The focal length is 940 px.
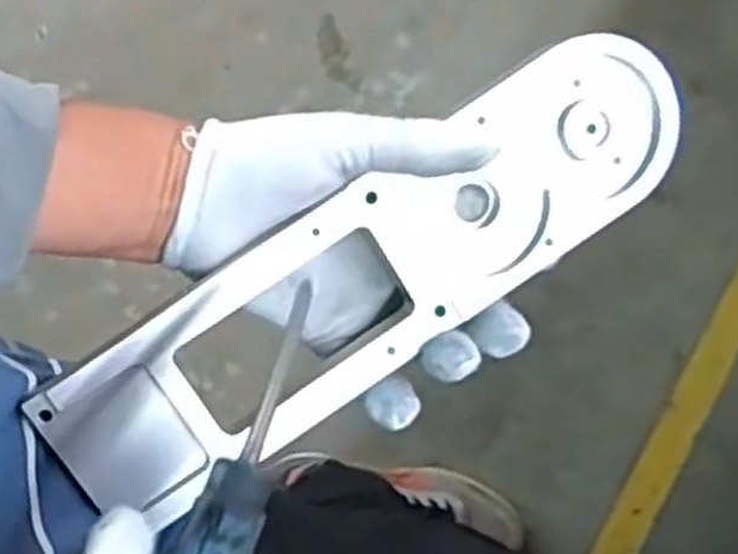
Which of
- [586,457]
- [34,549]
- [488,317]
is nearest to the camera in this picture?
[34,549]

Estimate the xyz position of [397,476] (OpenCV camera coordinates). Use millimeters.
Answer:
(27, 193, 919)

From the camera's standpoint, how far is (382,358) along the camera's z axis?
41.4 centimetres

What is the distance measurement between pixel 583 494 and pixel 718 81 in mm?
467

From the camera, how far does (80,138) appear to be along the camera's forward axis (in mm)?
372

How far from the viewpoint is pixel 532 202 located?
0.424 meters

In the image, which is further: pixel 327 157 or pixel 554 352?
pixel 554 352

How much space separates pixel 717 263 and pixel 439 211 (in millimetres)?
664

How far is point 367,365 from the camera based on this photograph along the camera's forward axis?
413 mm

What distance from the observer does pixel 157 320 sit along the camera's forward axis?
387mm

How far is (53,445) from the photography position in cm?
38.4

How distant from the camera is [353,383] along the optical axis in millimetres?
413

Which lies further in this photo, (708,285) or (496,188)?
(708,285)

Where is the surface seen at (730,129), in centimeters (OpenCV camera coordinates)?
(37.8, -15.5, 104.9)

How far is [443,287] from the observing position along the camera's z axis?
0.420 m

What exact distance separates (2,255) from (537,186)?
0.228 meters

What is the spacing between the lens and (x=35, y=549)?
0.365 meters

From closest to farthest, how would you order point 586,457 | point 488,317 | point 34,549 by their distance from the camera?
point 34,549, point 488,317, point 586,457

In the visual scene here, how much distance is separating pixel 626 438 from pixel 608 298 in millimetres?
146

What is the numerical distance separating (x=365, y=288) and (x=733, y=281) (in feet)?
2.214

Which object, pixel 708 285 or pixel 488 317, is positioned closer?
pixel 488 317

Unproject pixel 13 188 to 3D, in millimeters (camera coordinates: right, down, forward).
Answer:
(-136, -34, 348)

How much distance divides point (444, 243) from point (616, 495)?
2.094ft
